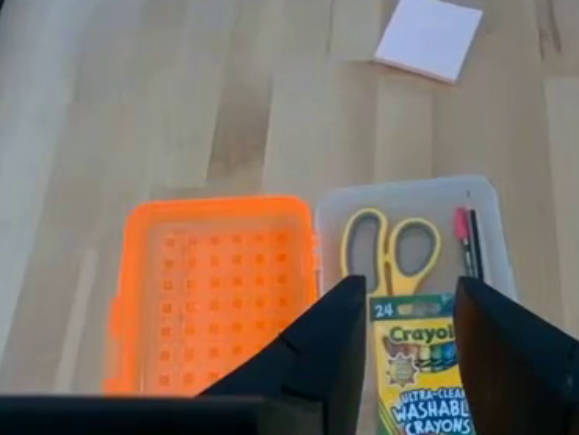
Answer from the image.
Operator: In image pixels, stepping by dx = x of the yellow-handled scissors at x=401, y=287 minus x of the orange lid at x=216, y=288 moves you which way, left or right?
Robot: right
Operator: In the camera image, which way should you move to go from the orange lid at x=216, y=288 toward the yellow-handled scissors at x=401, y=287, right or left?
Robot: right
